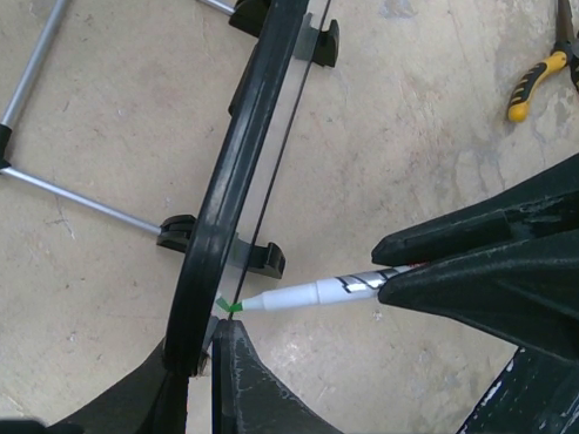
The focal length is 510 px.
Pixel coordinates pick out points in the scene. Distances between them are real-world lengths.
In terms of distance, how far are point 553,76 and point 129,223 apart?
370mm

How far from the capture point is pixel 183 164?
295 millimetres

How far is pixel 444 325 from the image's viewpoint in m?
0.35

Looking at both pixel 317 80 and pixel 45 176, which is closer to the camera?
pixel 45 176

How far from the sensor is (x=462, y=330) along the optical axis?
357mm

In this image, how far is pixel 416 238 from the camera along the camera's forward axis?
0.18 meters

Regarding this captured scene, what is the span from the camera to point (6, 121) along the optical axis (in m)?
0.25

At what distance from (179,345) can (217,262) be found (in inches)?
0.80

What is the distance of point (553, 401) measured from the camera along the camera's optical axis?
0.37m

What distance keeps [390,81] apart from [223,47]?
0.12m

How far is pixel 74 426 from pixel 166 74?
0.869ft

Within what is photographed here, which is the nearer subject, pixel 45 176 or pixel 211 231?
pixel 211 231

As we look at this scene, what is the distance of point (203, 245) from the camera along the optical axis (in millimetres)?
108

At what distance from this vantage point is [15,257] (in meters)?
0.25

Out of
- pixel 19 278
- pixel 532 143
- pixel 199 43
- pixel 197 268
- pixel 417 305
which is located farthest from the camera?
pixel 532 143

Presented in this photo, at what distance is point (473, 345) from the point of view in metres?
0.36

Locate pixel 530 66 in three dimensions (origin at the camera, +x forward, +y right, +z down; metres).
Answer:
(0.438, 0.194, -0.122)

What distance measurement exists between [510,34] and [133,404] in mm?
446

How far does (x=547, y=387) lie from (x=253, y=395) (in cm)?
35.8

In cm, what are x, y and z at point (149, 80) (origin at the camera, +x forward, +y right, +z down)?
(29.6, -8.4, -8.1)

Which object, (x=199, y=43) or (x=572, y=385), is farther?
(x=572, y=385)

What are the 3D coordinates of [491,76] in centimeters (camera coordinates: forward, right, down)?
(41.6, 15.5, -10.9)

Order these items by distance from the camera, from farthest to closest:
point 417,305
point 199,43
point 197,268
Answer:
point 199,43, point 417,305, point 197,268
